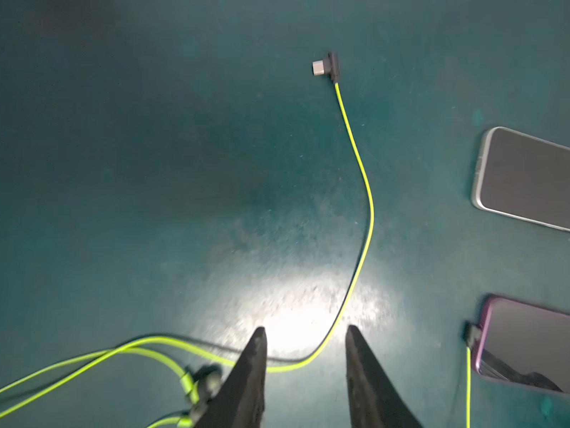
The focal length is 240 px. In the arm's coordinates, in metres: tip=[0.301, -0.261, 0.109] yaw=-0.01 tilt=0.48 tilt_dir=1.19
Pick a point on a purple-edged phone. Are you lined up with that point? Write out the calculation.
Purple-edged phone: at (538, 346)
Going straight down, the gripper lands at: (282, 270)
Error right in the image ≈ 0.252 m
Error up in the image ≈ -0.083 m
Image right, in the arm's axes = (cos(yaw), sin(yaw)) = (cos(-0.01), sin(-0.01)) = (1.000, -0.010)
Image up, in the arm's axes = (-sin(yaw), cos(yaw)) = (0.010, 1.000)
Move = error right × image right + error up × image up = 0.252 × (1.000, -0.010) + (-0.083) × (0.010, 1.000) = (0.251, -0.086) m
Goal = tip + move = (0.301, -0.261) + (0.251, -0.086) = (0.552, -0.347) m
Distance to move = √(0.251² + (-0.086)²) = 0.265 m
Lined up (within 0.02 m)? 0.265 ≥ 0.02, so no
